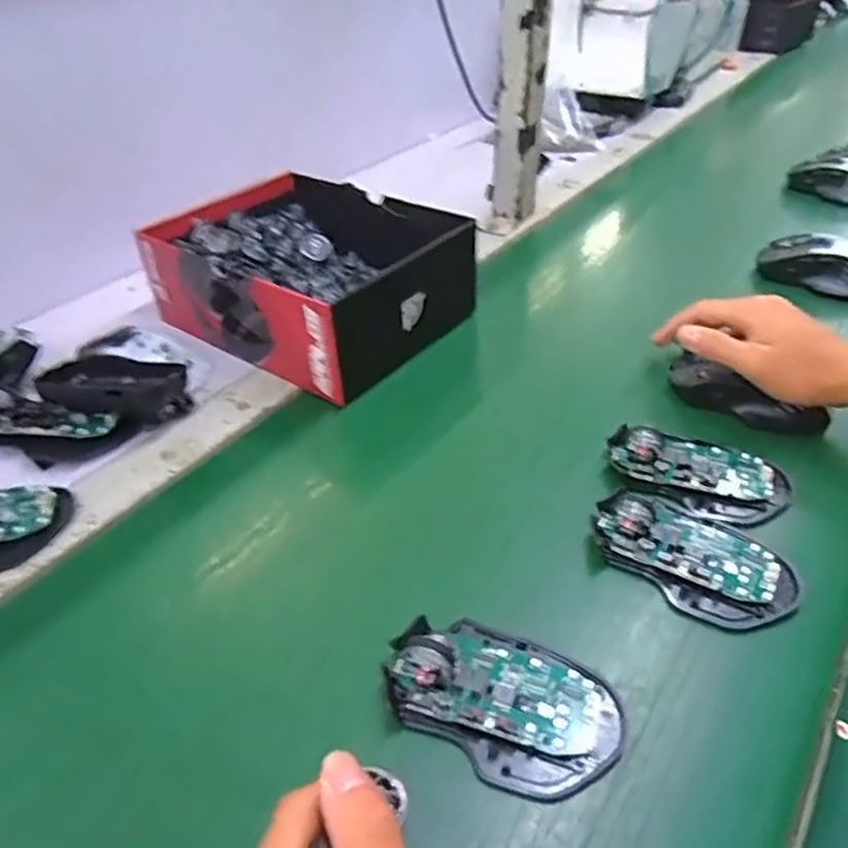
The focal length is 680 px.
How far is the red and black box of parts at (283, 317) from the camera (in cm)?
61.7
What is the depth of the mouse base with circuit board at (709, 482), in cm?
45.5
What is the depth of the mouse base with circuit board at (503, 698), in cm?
33.5
